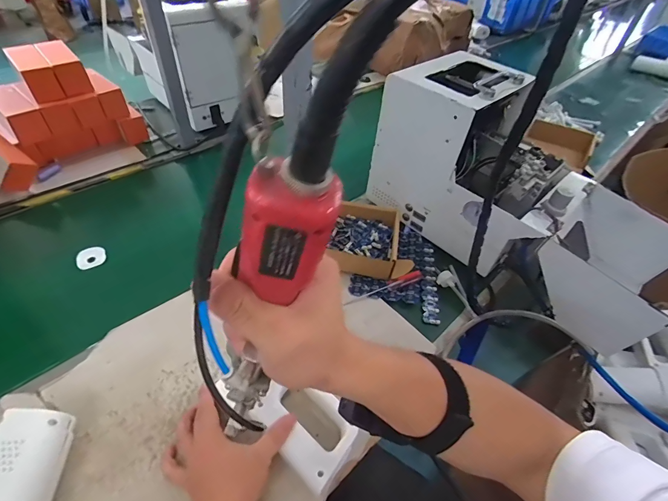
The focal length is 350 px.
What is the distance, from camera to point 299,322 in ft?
0.64

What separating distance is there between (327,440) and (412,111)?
507 mm

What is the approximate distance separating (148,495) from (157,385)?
0.411 feet

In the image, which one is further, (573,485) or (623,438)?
(623,438)

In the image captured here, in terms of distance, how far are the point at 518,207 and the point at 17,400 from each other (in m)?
0.75

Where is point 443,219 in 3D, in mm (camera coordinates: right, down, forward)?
(201, -57, 636)

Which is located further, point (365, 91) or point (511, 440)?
point (365, 91)

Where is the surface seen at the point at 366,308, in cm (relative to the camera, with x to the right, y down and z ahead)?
(5.4, 9.8, 58.2)

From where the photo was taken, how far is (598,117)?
1473 mm

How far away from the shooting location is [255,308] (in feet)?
0.60

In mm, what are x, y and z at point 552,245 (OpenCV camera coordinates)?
(320, -7, 508)

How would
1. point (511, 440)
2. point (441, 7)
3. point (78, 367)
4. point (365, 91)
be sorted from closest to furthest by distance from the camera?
point (511, 440) < point (78, 367) < point (365, 91) < point (441, 7)

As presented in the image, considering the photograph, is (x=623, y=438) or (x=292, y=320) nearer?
(x=292, y=320)

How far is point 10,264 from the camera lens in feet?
2.34

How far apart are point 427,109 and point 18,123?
2.645ft

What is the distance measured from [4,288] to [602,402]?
3.874ft

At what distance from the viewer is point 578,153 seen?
100.6 centimetres

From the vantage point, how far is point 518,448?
0.957 ft

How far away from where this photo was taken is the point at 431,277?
62.7 centimetres

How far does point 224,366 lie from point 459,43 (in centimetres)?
140.0

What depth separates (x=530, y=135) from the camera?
0.99 m

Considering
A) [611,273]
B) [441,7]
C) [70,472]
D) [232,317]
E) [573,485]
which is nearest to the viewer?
[232,317]

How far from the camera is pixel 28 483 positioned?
343 millimetres
